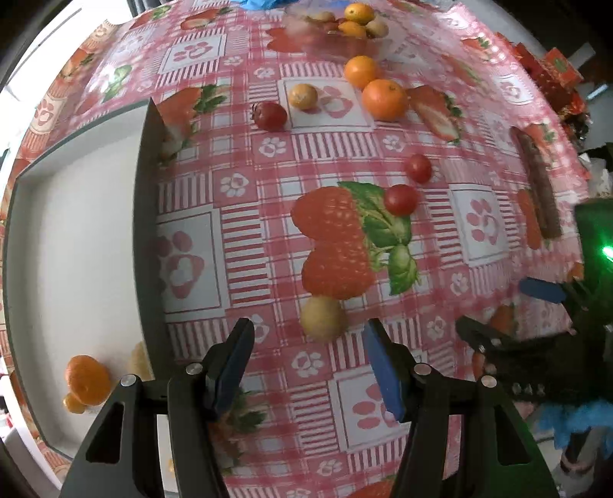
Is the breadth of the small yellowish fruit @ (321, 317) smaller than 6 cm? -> Yes.
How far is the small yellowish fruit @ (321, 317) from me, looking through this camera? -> Approximately 12.0 cm.
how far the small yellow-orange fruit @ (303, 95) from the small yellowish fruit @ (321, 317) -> Approximately 15.2 cm.
